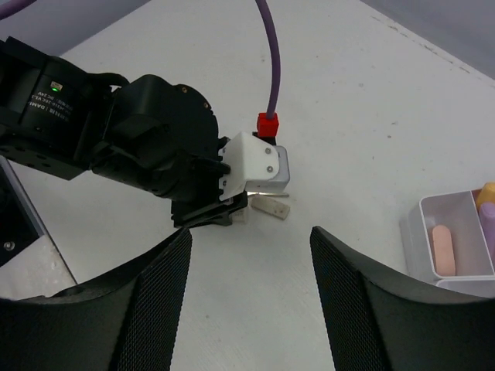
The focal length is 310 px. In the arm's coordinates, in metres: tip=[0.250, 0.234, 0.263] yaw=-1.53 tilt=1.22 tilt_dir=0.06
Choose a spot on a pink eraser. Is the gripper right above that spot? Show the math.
Pink eraser: at (442, 249)
Where the gripper would land: (267, 271)
Error right in the image ~ 0.200 m
Error up in the image ~ 0.019 m
Image right, in the arm's axes = (cos(yaw), sin(yaw)) = (cos(-1.53), sin(-1.53)) = (0.041, -0.999)
Image up, in the arm's axes = (-sin(yaw), cos(yaw)) = (0.999, 0.041)
Move = error right * image right + error up * image up = 0.200 * (0.041, -0.999) + 0.019 * (0.999, 0.041) = (0.027, -0.199) m
Goal = tip + move = (0.250, 0.234) + (0.027, -0.199) = (0.277, 0.035) m
Distance to move = sqrt(0.027**2 + (-0.199)**2) = 0.201 m
Lined up (within 0.02 m)? 0.201 >= 0.02, so no
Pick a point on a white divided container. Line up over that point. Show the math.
White divided container: at (452, 210)
Where the gripper would land: (267, 271)
Error right in the image ~ 0.217 m
Error up in the image ~ 0.062 m
Image right, in the arm's axes = (cos(yaw), sin(yaw)) = (cos(-1.53), sin(-1.53)) = (0.041, -0.999)
Image up, in the arm's axes = (-sin(yaw), cos(yaw)) = (0.999, 0.041)
Move = error right * image right + error up * image up = 0.217 * (0.041, -0.999) + 0.062 * (0.999, 0.041) = (0.071, -0.214) m
Goal = tip + move = (0.250, 0.234) + (0.071, -0.214) = (0.321, 0.020) m
Distance to move = sqrt(0.071**2 + (-0.214)**2) = 0.225 m
Already lined up (within 0.02 m)? 0.225 >= 0.02, so no
